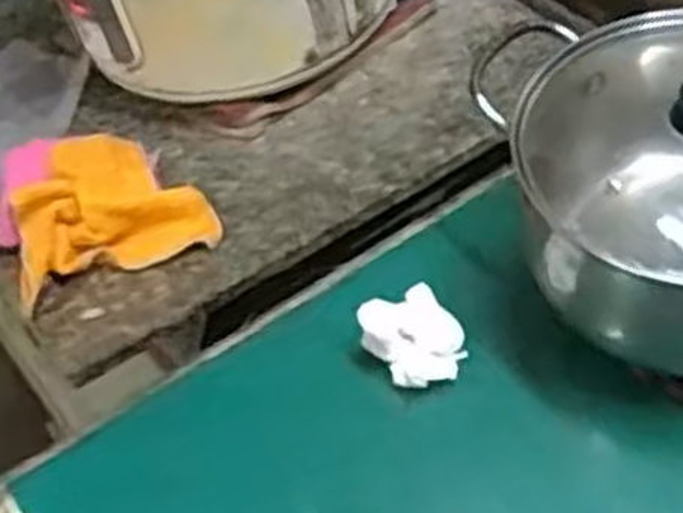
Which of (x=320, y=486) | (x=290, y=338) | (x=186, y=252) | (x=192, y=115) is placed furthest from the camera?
(x=192, y=115)

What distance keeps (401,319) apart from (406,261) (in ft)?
0.269

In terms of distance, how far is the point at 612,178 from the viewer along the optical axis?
72.8 centimetres

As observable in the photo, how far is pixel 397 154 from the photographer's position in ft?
2.719

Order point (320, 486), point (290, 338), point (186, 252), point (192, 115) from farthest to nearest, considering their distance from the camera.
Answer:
point (192, 115) > point (186, 252) > point (290, 338) > point (320, 486)

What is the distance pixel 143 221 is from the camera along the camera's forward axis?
2.659 ft

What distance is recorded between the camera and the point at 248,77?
85.7 cm

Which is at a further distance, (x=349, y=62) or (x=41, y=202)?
(x=349, y=62)

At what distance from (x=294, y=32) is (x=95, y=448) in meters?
0.343

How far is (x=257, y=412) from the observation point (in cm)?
66.4

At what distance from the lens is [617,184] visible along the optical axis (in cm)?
72.8

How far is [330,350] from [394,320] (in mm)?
48

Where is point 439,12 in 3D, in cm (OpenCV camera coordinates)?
(8.6, -21.2, 94.0)

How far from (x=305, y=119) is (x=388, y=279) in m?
0.194

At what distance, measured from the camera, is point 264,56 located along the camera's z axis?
843 millimetres

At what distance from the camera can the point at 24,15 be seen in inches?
42.25

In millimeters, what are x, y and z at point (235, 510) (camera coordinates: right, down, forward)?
(-57, 142, 620)

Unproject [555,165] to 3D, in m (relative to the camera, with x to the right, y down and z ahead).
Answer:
(0.139, -0.060, 0.691)

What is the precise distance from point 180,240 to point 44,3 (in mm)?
379

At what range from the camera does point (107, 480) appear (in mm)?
657

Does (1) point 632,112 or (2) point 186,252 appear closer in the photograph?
(1) point 632,112

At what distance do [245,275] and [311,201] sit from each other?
0.076 m

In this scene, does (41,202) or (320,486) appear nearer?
(320,486)
